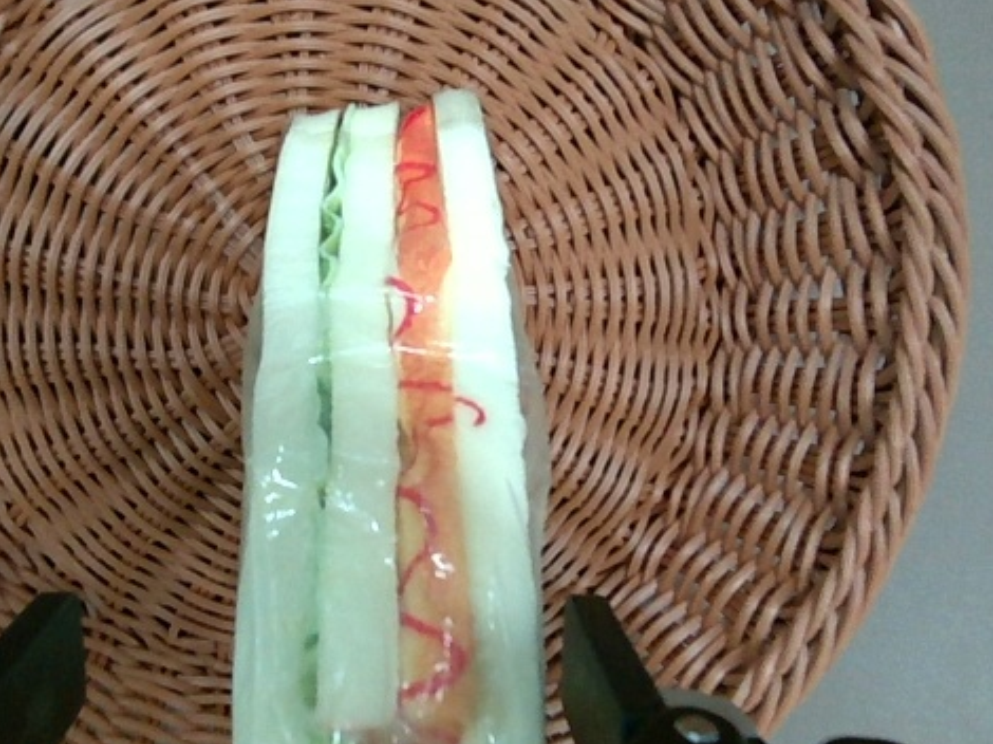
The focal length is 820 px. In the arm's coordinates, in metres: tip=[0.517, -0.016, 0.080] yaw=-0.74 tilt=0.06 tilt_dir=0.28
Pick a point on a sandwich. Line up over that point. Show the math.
Sandwich: at (385, 525)
Going straight down, the gripper lands at: (329, 607)
Offset right in the image ≈ 0.011 m
Offset up in the image ≈ 0.025 m
Image right, in the arm's axes = (cos(yaw), sin(yaw)) = (cos(-0.74), sin(-0.74)) = (0.738, -0.674)
Image up, in the arm's axes = (-sin(yaw), cos(yaw)) = (0.674, 0.738)
Move = offset right × image right + offset up × image up = 0.011 × (0.738, -0.674) + 0.025 × (0.674, 0.738) = (0.025, 0.011) m
New position = tip + move = (0.517, -0.016) + (0.025, 0.011) = (0.542, -0.005) m
Length of the move = √(0.025² + 0.011²) = 0.027 m
Lined up before the move (within 0.02 m)? 0.027 ≥ 0.02, so no
